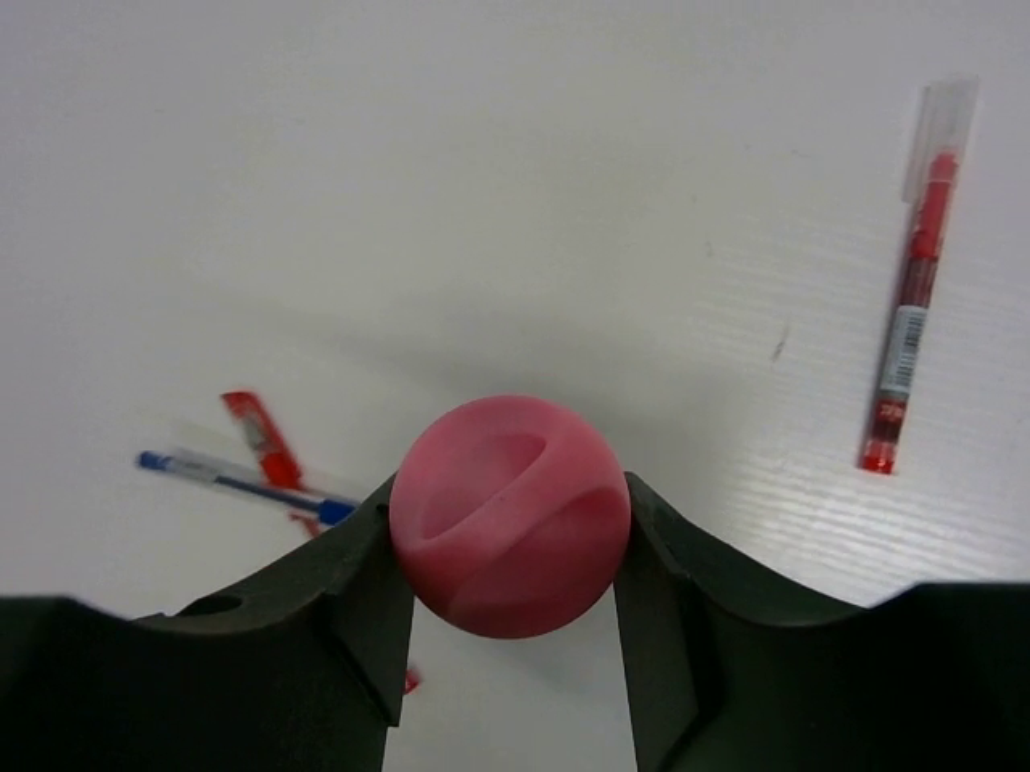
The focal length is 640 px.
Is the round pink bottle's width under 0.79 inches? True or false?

False.

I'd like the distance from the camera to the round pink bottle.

4.1 inches.

